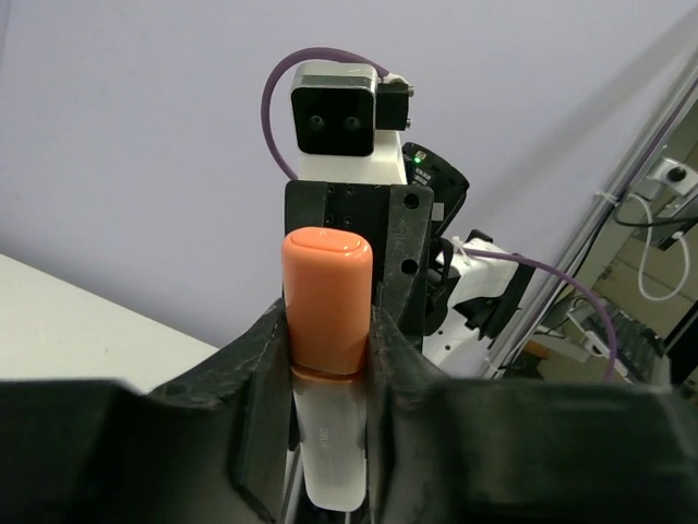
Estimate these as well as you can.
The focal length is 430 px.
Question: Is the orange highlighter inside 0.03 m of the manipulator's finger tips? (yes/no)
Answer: no

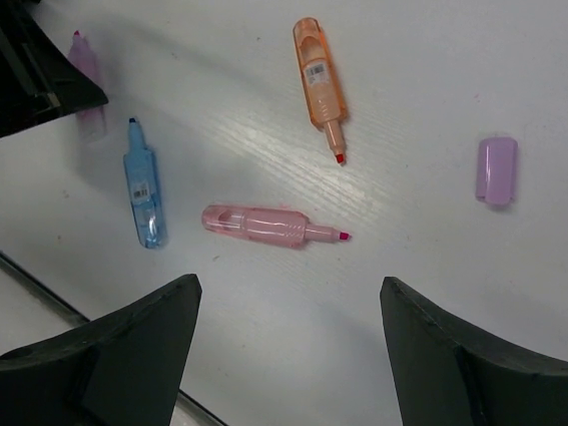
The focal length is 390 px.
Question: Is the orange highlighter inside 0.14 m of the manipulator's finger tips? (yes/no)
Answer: no

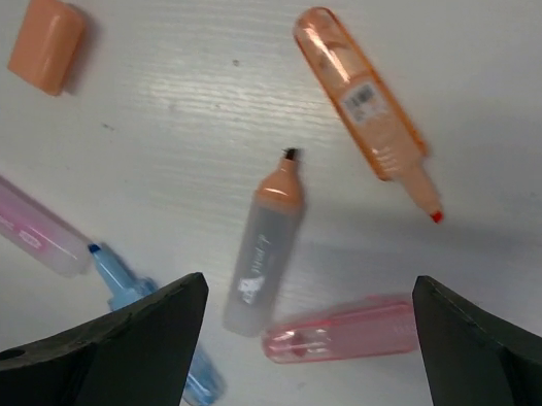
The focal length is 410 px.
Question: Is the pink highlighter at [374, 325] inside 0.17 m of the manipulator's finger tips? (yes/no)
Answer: yes

